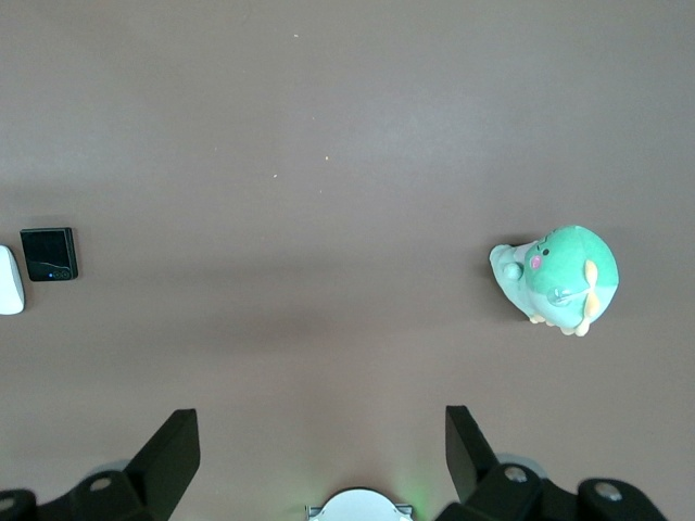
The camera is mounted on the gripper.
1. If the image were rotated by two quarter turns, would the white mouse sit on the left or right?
Right
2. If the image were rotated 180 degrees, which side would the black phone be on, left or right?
Right
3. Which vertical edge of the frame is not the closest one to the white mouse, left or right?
Right
